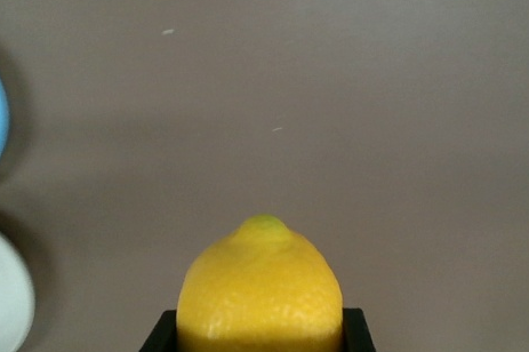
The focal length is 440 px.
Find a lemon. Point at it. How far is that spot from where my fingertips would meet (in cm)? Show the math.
Where the fingertips would meet: at (262, 328), depth: about 16.4 cm
Lemon: at (259, 303), depth: about 13.4 cm
Ahead = object depth - fingertip depth = 13.4 - 16.4 = -3.0 cm
Right of the fingertips: about 0.1 cm
Down from the fingertips: about -1.9 cm
Distance = sqrt(ahead^2 + right^2 + down^2) = sqrt((-3.0)^2 + 0.1^2 + (-1.9)^2) = 3.6 cm
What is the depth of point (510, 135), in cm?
54.1
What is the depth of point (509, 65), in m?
0.518
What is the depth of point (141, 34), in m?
0.470
